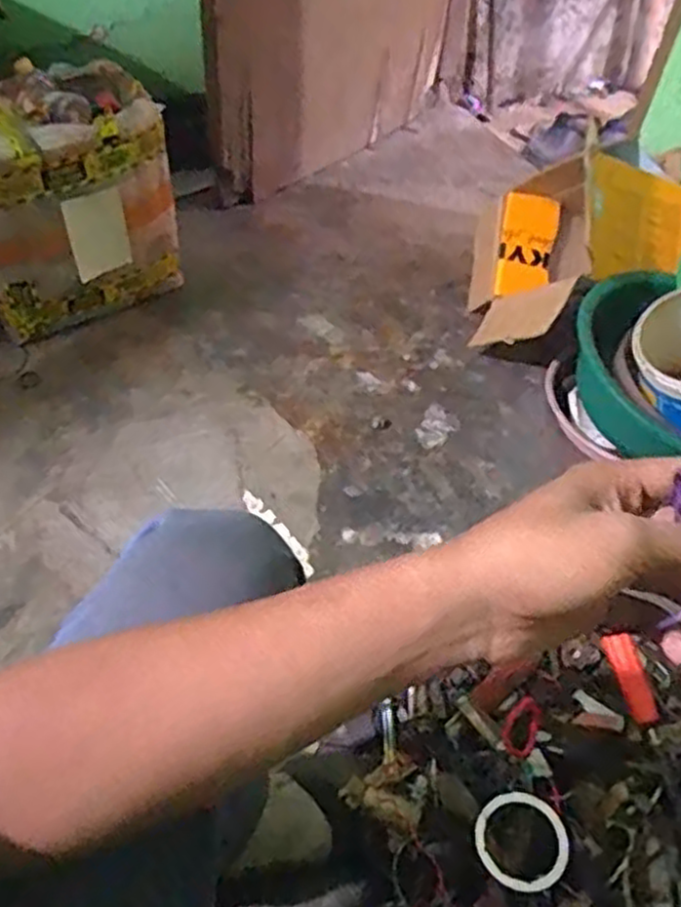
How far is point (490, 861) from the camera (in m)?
0.677
